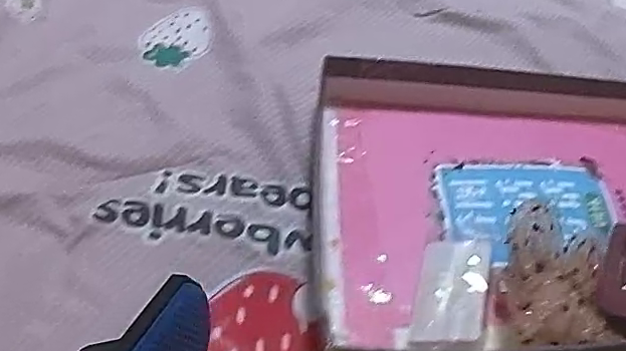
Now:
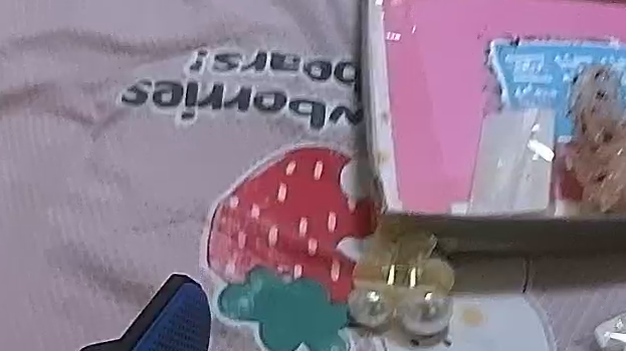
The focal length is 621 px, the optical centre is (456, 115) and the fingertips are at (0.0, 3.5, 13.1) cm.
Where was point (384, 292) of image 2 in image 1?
out of view
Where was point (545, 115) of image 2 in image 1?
[482, 245]
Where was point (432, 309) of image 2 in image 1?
out of view
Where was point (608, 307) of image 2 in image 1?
out of view
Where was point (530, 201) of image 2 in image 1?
[463, 330]
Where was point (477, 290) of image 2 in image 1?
out of view
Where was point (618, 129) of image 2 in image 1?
[550, 260]
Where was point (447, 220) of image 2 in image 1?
out of view
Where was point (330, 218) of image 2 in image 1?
[283, 339]
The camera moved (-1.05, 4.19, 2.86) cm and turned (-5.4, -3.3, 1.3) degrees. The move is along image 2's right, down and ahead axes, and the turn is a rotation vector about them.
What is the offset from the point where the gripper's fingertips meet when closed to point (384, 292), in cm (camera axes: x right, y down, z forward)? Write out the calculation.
Same point in image 1: out of view, so can't triangulate
Depth ~ 24.5 cm
Right of the camera ~ -2.9 cm
Down from the camera ~ 7.3 cm
From the fingertips = (right, down, depth) - fingertips = (-2.9, 7.3, 24.5) - (0.0, 3.5, 13.1) = (-2.9, 3.8, 11.4) cm
Would closing now pinch that exact spot? no
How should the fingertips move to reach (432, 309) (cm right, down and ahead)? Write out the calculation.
Same point in image 1: out of view, so can't triangulate
Depth ~ 24.5 cm
Right of the camera ~ -1.0 cm
Down from the camera ~ 8.0 cm
From the fingertips = (right, down, depth) - fingertips = (-1.0, 8.0, 24.5) - (0.0, 3.5, 13.1) = (-1.0, 4.5, 11.4) cm
Would closing now pinch that exact spot? no
